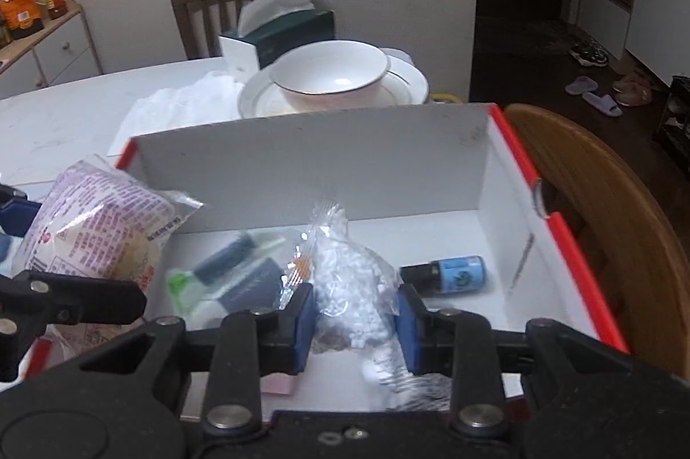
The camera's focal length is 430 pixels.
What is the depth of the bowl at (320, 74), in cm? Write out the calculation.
Actual size: about 11.4 cm
Opposite edges: (271, 76), (387, 71)
Size in pixels = sqrt((387 - 271)^2 + (76 - 71)^2) = 116 px
Distance from the camera = focal length * actual size / size in pixels = 430 * 11.4 / 116 = 42.3 cm
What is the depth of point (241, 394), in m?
0.061
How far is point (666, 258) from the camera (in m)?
0.277
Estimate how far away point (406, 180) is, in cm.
34.3
